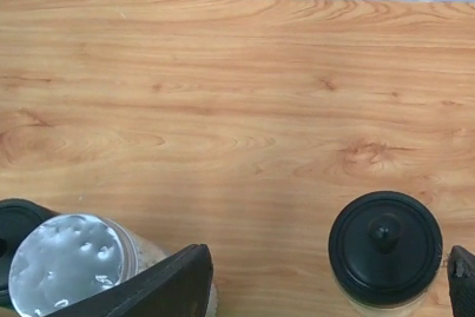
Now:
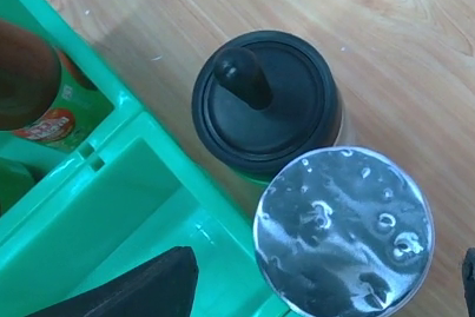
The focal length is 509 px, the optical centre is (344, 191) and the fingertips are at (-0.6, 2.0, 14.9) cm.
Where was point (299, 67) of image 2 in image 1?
[16, 215]
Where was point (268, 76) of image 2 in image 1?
out of view
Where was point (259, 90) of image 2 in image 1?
out of view
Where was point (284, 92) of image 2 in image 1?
[14, 236]
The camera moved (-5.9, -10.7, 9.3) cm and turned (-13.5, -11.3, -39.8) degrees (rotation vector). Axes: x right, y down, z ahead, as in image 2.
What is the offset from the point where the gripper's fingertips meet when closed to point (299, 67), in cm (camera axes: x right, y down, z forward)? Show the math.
Same point in image 1: (16, 215)
Lens distortion: small
Corrected for the turn = (16, 215) rotated by (13.5, 11.3, 39.8) degrees = (218, -72)
Disparity in y = -72 − 67 = -139 px
Pixels from centre = -72 − 191 = -263 px
Depth = (focal length × move down − pixels from centre × move ahead) ÷ disparity = (509 × (-10.7) − (-263) × 9.3) ÷ (-139) = (-5446.3 − (-2445.9)) ÷ (-139) = -3000.4 ÷ (-139) = 21.6 cm
Right of the camera = (x − centre x) × depth ÷ focal length = (299 − 344) × 21.6 ÷ 509 = -1.9 cm
Down from the camera = (y − centre y) × depth ÷ focal length = (67 − 191) × 21.6 ÷ 509 = -5.3 cm
From the fingertips = (right, down, depth) − fingertips = (-1.9, -5.3, 21.6) − (-0.6, 2.0, 14.9) = (-1.3, -7.3, 6.7) cm
If I closed now, would that point be between the fingertips? no
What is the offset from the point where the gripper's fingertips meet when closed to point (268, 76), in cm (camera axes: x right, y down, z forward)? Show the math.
Same point in image 1: out of view, so can't triangulate
Depth by eye ≈ 21.0 cm
Right of the camera = (x − centre x) × depth ÷ focal length = (268 − 344) × 21.0 ÷ 509 = -3.1 cm
Down from the camera = (y − centre y) × depth ÷ focal length = (76 − 191) × 21.0 ÷ 509 = -4.7 cm
From the fingertips = (right, down, depth) − fingertips = (-3.1, -4.7, 21.0) − (-0.6, 2.0, 14.9) = (-2.5, -6.7, 6.1) cm
If I closed now, would that point be between the fingertips? no
